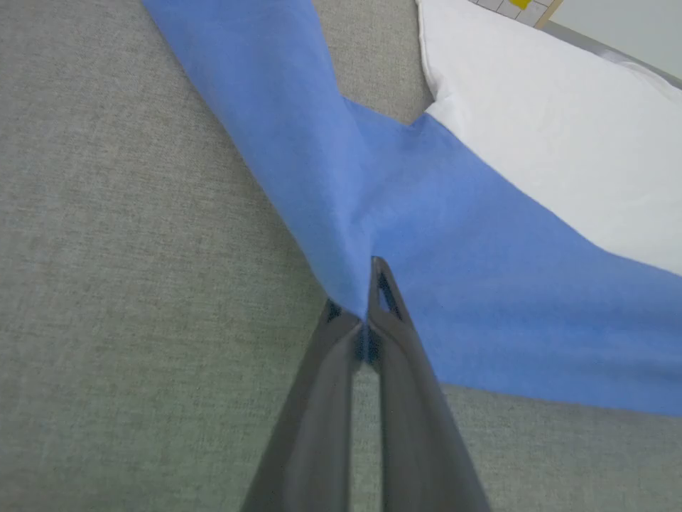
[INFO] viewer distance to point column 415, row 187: 0.165 m
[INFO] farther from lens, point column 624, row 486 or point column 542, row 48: Point column 542, row 48
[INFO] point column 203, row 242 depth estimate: 0.151 m
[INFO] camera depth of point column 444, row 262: 0.162 m
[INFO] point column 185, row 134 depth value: 0.167 m
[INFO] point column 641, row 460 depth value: 0.164 m
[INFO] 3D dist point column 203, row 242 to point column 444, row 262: 0.108 m
